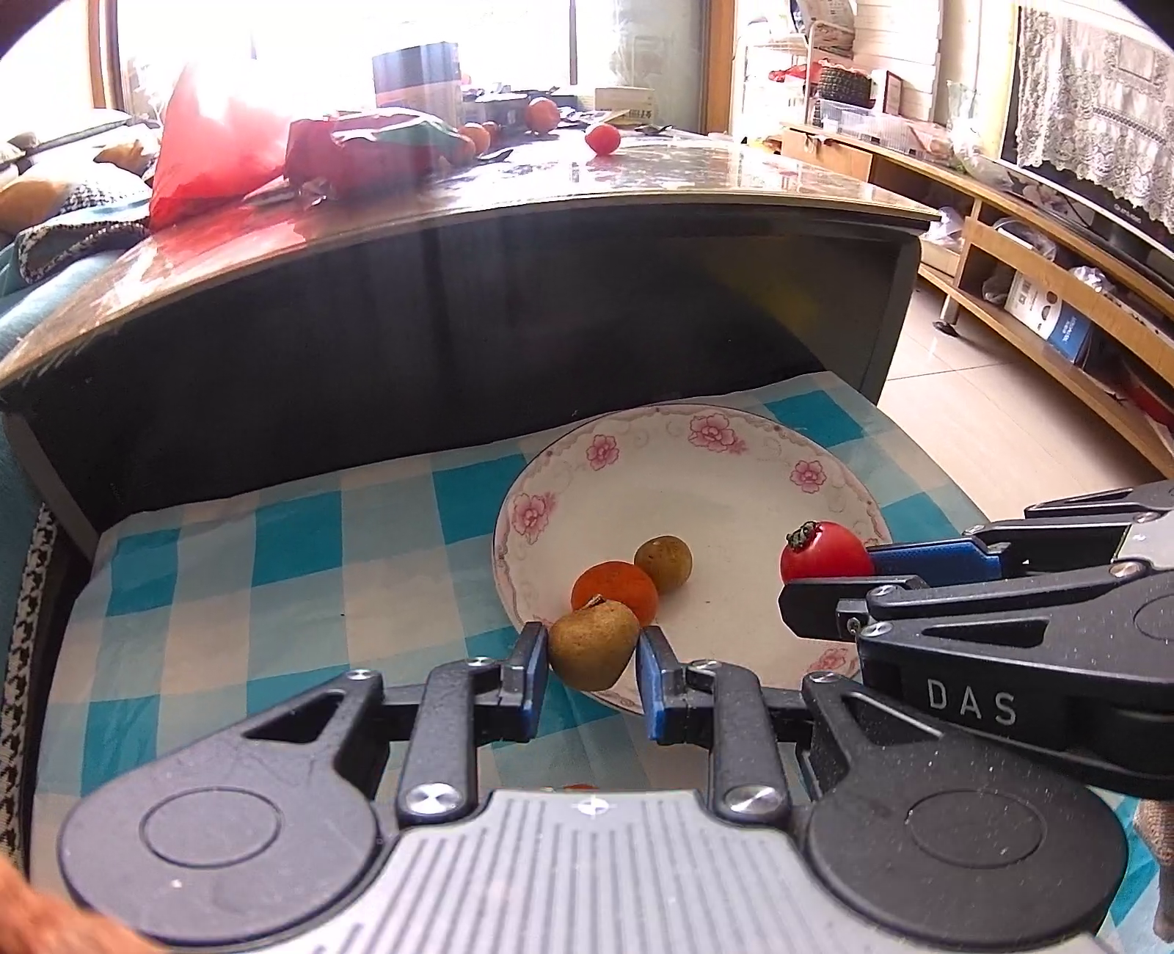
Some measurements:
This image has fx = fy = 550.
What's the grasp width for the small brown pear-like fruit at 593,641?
2 cm, roughly.

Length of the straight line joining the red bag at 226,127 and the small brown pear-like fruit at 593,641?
I get 60 cm.

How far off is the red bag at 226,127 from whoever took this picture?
I'd estimate 36 cm.

